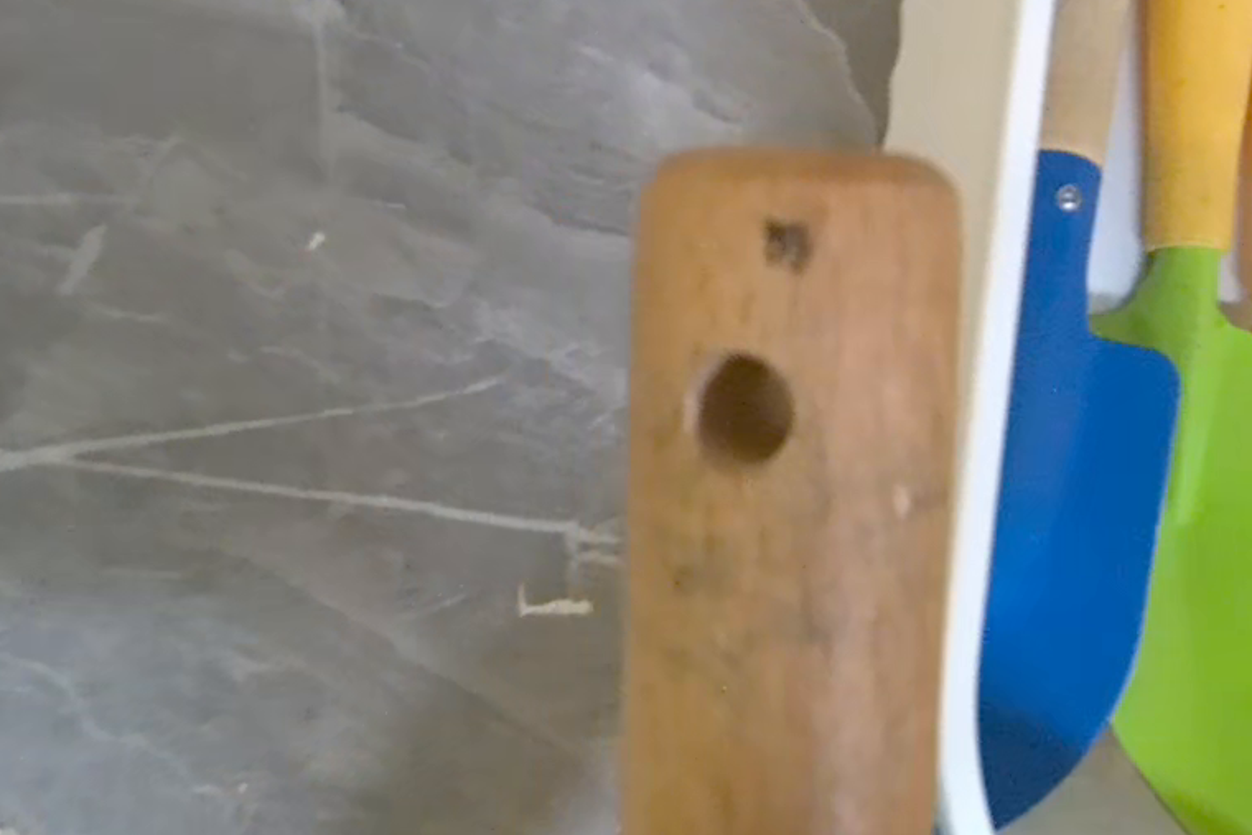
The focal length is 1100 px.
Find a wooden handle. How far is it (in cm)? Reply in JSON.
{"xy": [793, 252], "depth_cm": 6.9}
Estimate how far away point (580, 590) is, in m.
0.19
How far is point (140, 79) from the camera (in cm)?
17.4
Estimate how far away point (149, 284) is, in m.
0.17
